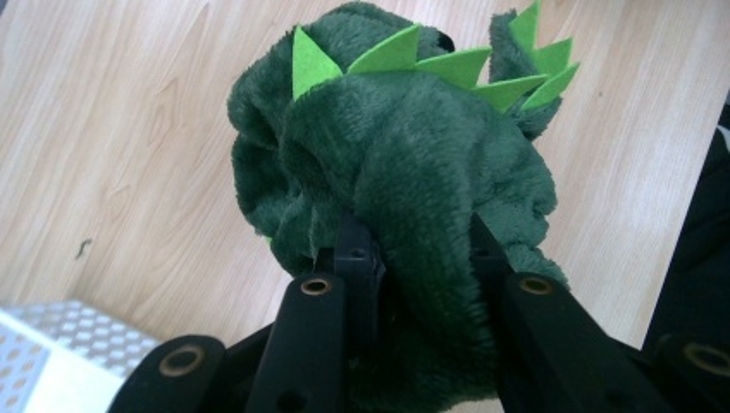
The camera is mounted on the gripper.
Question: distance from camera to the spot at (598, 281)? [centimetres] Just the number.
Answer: 26.5

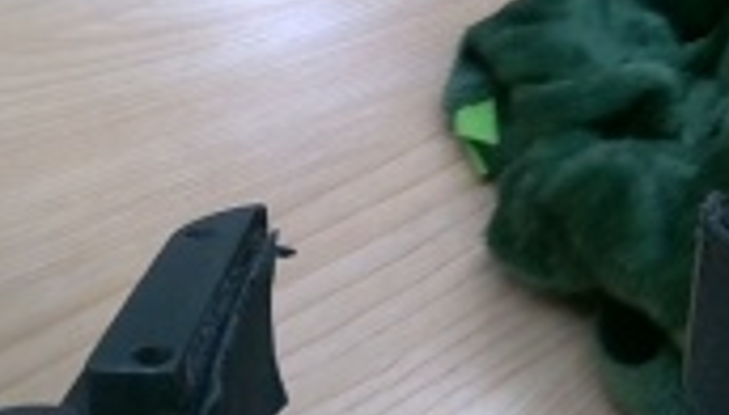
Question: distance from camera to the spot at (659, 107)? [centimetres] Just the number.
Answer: 23.5

